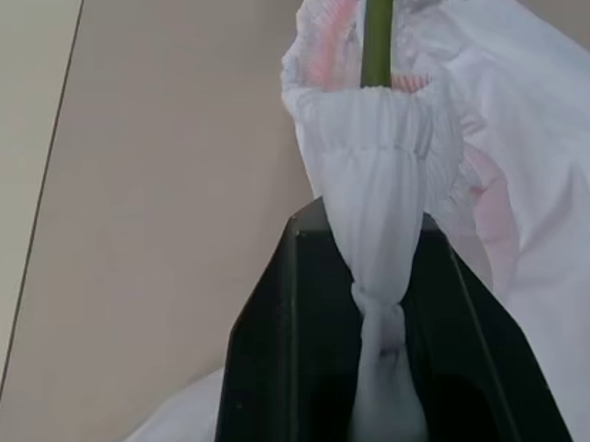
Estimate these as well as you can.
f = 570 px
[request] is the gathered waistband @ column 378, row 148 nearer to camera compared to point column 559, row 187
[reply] yes
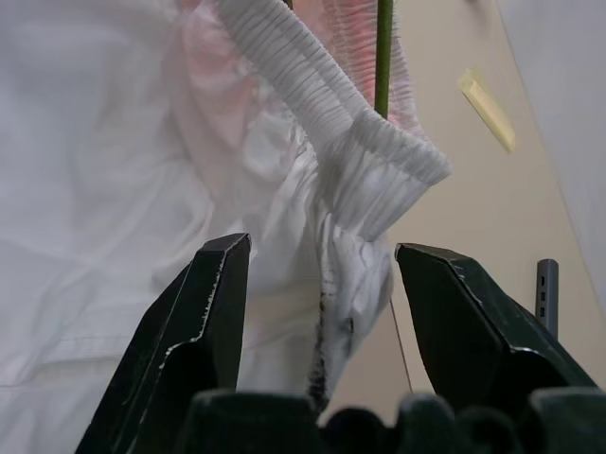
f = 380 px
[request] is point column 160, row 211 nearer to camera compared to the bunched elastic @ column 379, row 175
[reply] no
